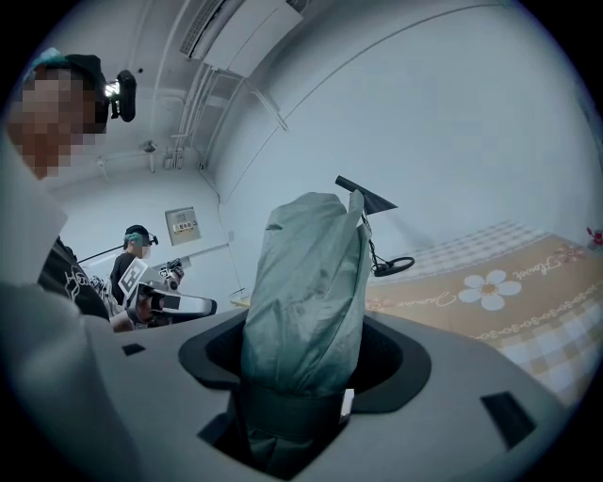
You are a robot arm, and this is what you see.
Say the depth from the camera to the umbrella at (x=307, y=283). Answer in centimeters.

8.3

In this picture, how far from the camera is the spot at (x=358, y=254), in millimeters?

96

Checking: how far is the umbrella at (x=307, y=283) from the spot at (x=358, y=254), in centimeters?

4.3

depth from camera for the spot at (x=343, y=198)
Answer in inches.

38.7

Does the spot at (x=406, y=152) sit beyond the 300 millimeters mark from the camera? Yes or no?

Yes

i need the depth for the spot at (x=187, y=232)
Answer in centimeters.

188.8

